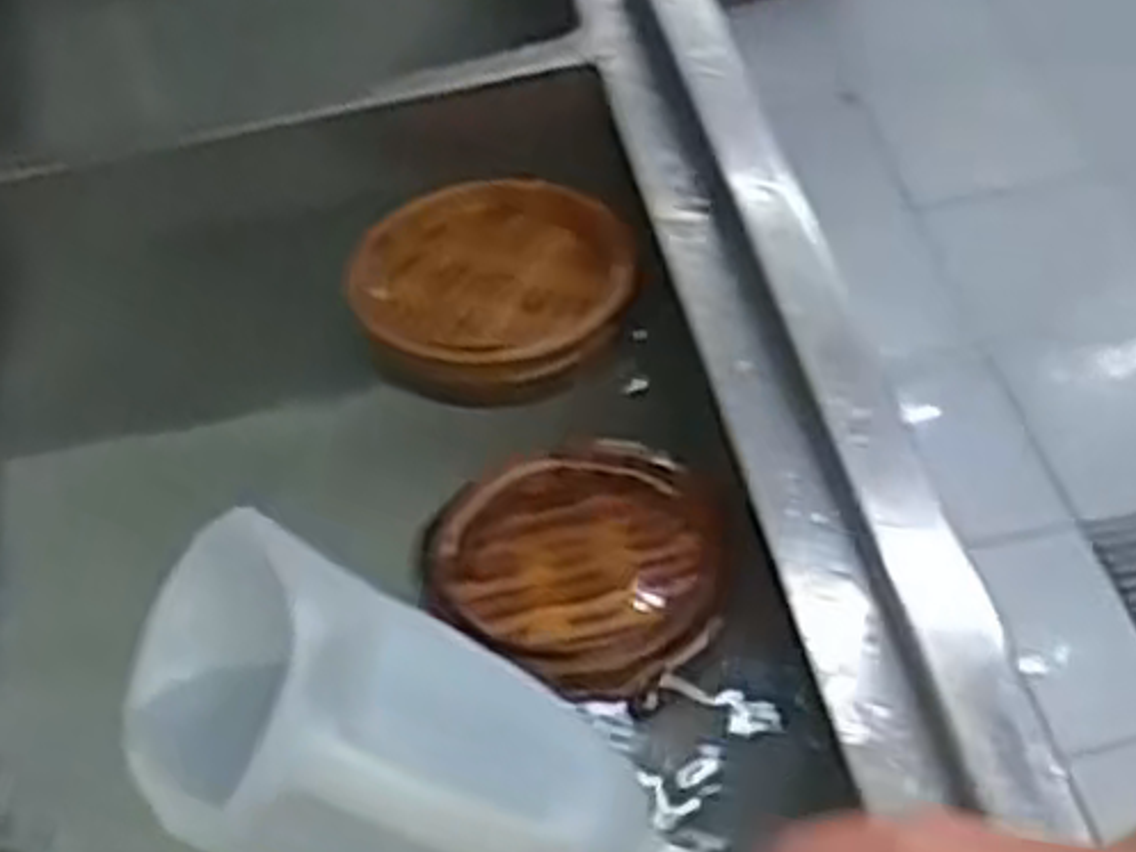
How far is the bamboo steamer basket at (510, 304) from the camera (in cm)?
96.7
